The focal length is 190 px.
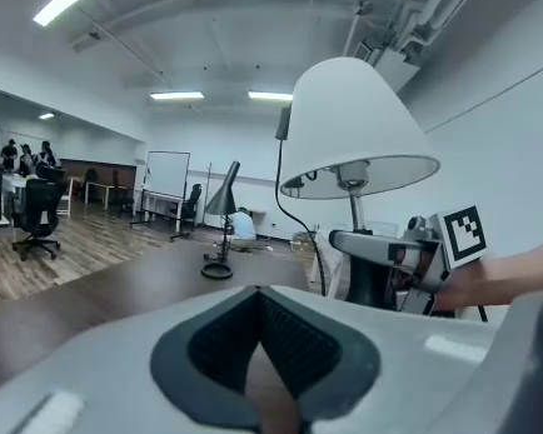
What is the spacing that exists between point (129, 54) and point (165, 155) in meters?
2.162

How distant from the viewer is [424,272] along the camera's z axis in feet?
0.579

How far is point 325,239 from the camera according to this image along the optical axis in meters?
2.097

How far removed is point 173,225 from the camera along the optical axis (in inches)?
169.58

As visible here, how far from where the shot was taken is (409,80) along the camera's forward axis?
6.349 feet

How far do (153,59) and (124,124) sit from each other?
1862 mm

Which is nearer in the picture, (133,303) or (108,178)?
(133,303)

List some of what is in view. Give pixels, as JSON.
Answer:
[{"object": "lamp", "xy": [358, 129]}]

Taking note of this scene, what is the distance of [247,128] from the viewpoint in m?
4.233

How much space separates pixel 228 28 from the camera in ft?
6.073

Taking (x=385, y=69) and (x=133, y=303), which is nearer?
(x=133, y=303)

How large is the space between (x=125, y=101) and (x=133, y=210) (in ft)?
9.299

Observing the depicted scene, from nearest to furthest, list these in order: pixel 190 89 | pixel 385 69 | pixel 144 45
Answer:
1. pixel 385 69
2. pixel 144 45
3. pixel 190 89

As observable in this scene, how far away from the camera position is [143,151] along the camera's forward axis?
4362mm

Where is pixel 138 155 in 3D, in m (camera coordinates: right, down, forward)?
(-3.724, -1.655, 4.363)

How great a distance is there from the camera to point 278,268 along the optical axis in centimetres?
101.1

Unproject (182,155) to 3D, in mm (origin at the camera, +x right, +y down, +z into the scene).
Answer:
(-1695, -1146, 3218)

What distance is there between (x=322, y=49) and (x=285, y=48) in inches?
21.84
